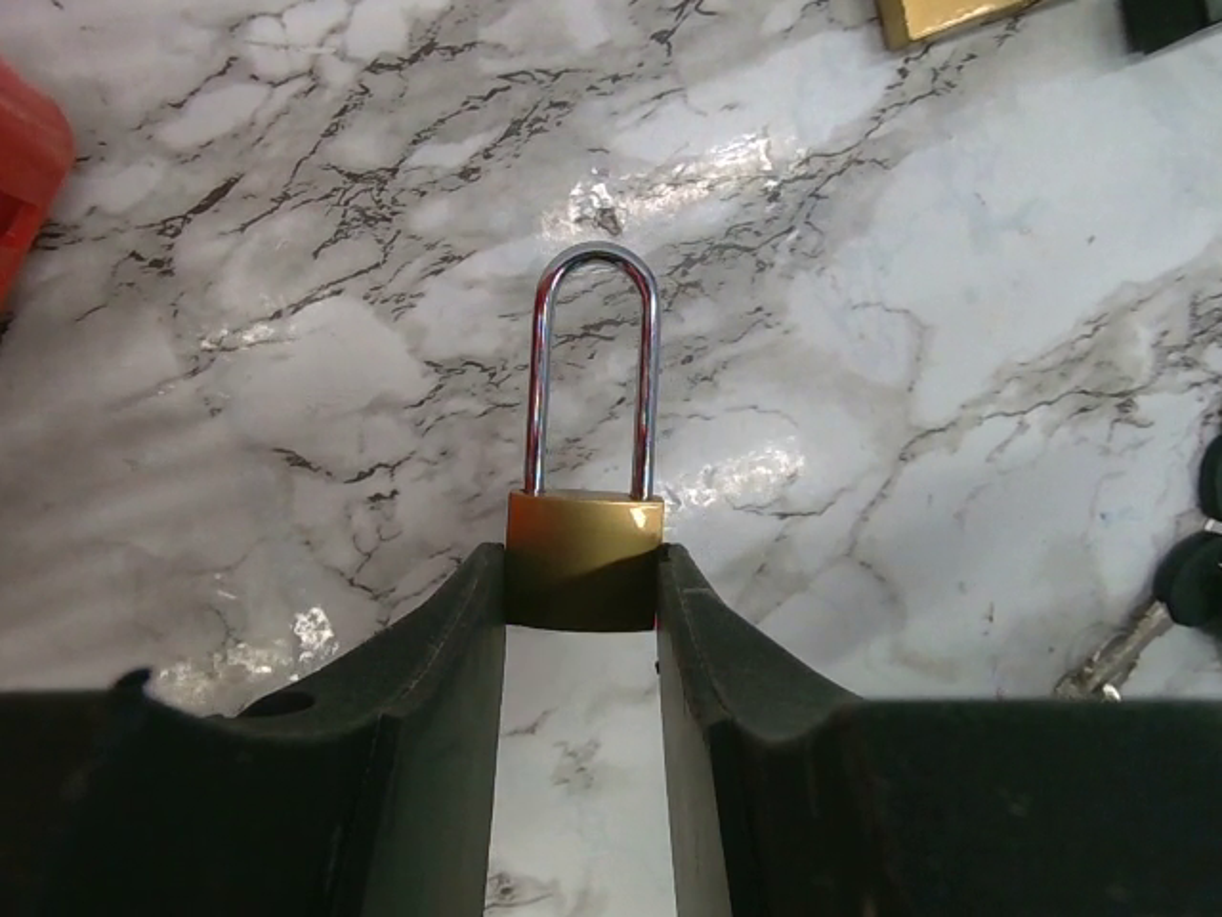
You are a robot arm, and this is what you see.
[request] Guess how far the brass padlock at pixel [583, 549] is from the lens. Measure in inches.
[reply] The camera is 5.5 inches from the brass padlock at pixel [583, 549].
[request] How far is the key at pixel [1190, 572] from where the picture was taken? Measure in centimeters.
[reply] Its depth is about 22.3 centimeters.
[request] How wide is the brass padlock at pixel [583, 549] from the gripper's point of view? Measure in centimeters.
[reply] About 2.5 centimeters across.
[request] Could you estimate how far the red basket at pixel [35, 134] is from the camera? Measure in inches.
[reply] 5.1 inches, roughly.
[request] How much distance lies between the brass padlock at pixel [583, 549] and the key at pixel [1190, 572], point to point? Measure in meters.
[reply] Somewhere around 0.197 meters.
